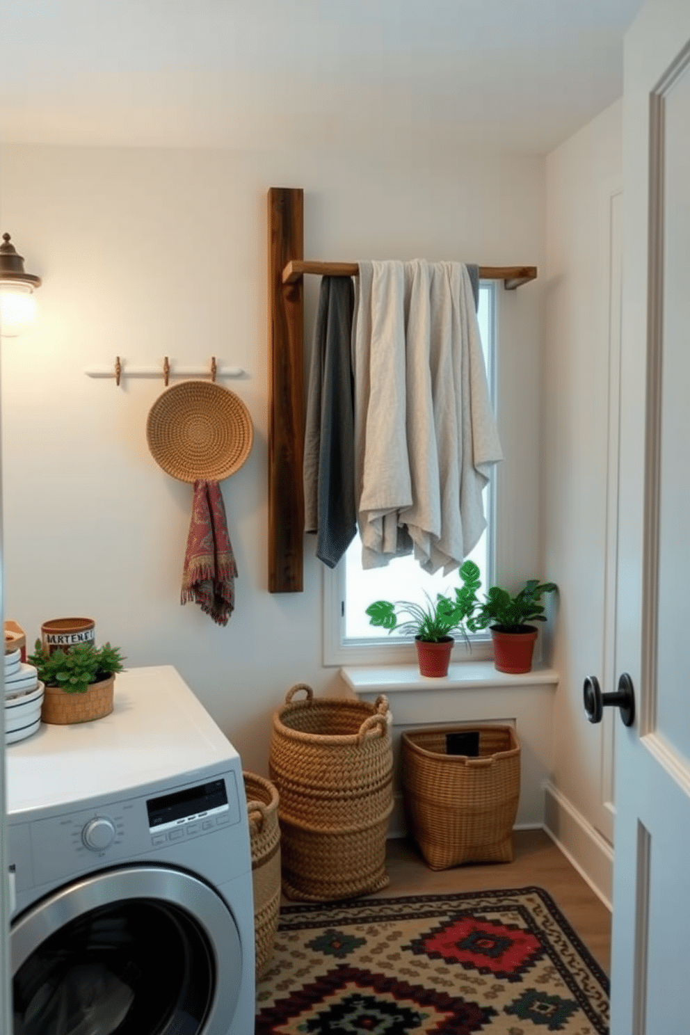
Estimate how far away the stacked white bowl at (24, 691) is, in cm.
200.0
